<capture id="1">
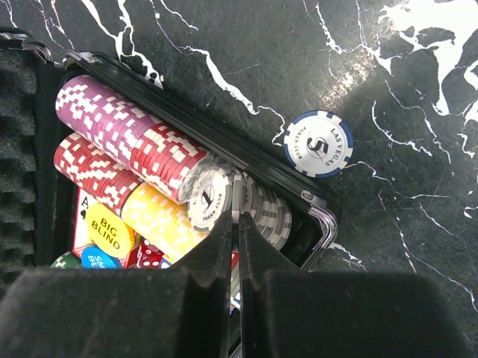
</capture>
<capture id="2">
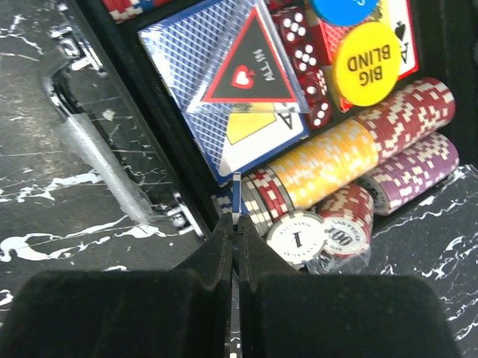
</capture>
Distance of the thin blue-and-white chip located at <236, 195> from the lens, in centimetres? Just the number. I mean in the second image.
13.9

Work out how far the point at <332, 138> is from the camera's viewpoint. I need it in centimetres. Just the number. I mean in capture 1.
16.6

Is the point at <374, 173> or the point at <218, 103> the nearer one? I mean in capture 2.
point at <218, 103>

